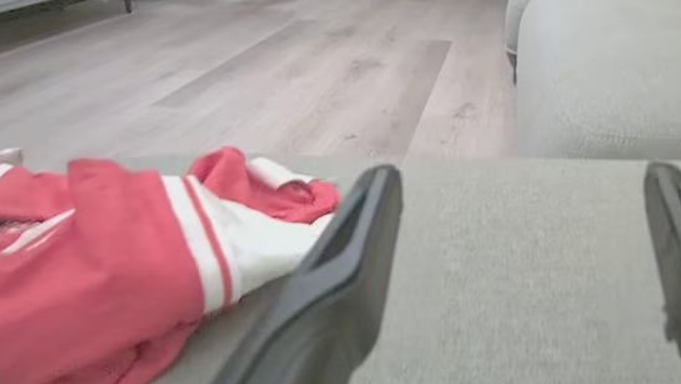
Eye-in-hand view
<question>what depth is the spot at x=619, y=44 at
Report lengths in centimeters.</question>
<answer>83.8 cm</answer>
<question>Between the spot at x=537, y=204 and the spot at x=86, y=263, which is at greater depth?</question>
<answer>the spot at x=537, y=204</answer>
<question>What is the distance between the spot at x=201, y=222 and the spot at x=619, y=44, measured point to point, in centimeters?</question>
<answer>74.8 cm</answer>
<question>Which of the two, the spot at x=201, y=222 or the spot at x=604, y=219, is further from the camera?</question>
<answer>the spot at x=604, y=219</answer>
<question>What is the true 3D distance from the spot at x=86, y=263 to the spot at x=181, y=317, in centimeters?</question>
<answer>4.3 cm</answer>
